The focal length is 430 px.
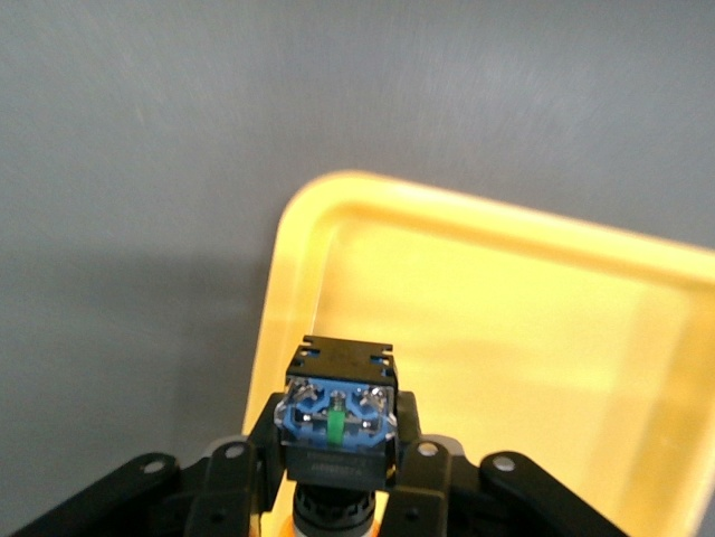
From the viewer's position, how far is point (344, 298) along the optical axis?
0.249 meters

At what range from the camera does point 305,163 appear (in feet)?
0.786

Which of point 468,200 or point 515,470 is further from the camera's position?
point 468,200

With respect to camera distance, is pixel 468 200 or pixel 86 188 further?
pixel 86 188

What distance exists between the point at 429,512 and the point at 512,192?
0.195m

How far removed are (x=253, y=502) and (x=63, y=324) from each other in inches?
8.92

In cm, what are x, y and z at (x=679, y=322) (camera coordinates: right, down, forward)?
(19.0, 3.1, 25.5)

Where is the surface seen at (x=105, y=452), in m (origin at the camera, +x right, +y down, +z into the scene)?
(-0.162, 0.116, 0.272)

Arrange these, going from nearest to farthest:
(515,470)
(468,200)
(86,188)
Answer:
1. (515,470)
2. (468,200)
3. (86,188)

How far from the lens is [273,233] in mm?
247

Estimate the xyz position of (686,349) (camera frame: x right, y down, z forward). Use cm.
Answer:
(19.4, 4.7, 25.5)

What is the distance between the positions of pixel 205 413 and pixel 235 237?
0.367ft

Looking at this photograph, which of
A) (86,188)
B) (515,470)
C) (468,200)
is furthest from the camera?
(86,188)

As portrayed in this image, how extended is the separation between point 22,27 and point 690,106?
1.183ft

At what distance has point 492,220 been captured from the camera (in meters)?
0.224

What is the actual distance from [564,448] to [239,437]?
8.88 inches

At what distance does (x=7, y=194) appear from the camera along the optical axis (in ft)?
0.796

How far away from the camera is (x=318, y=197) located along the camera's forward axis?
0.214m

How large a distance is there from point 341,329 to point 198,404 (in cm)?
10.2

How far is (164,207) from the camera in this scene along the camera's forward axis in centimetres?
24.4

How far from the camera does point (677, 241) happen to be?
24.8 centimetres

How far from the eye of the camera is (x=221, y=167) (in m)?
0.240
